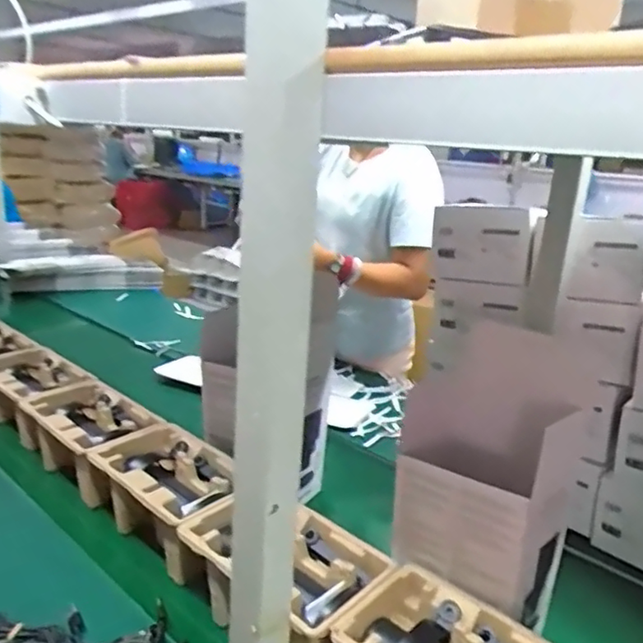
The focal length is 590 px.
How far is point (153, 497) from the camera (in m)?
0.804
